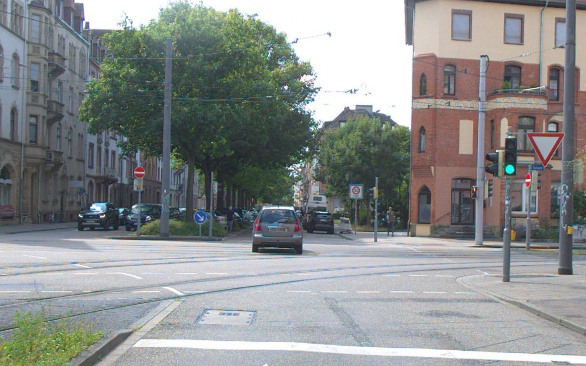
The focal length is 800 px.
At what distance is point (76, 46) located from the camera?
235 ft

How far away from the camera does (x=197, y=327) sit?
10074 mm

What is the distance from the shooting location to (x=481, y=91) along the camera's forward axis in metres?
50.3

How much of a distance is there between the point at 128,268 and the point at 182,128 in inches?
953

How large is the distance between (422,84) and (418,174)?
5.47 metres

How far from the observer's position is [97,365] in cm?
758

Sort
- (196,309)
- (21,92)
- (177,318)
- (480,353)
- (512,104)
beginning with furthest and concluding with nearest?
(21,92) → (512,104) → (196,309) → (177,318) → (480,353)

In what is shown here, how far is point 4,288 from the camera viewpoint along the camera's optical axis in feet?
46.3

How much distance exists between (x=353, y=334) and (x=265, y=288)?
5245mm

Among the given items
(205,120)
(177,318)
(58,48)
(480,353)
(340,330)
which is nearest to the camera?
(480,353)

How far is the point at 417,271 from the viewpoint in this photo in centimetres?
2041

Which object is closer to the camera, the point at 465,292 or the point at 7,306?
the point at 7,306

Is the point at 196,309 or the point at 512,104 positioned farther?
the point at 512,104

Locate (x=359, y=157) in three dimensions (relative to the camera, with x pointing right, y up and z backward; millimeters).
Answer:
(6086, 2175, -73725)

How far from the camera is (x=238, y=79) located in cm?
4352

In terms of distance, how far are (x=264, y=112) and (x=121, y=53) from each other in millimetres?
9217

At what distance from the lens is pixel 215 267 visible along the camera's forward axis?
19.5 meters

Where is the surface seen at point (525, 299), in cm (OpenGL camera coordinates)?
(411, -196, -1408)

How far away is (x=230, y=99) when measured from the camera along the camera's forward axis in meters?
49.6

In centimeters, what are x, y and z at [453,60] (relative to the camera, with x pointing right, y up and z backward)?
(1003, 730, -5010)

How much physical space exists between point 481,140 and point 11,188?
3202 centimetres

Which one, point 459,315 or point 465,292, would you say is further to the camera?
point 465,292

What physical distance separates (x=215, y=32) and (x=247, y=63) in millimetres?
2364
